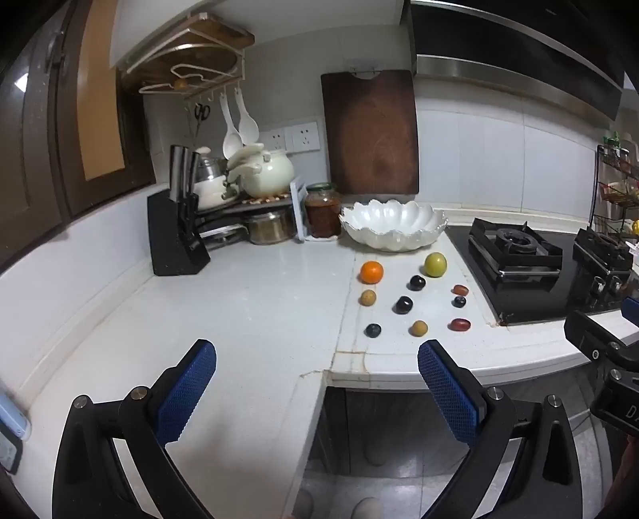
> To slide the green fruit @ (435, 265) away from the jar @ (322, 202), which way should I push it, right or left, from the camera's view?
right
> If you cropped inward from the left edge of this photo, which would be cut off first, the green fruit @ (435, 265) or the jar?
the jar
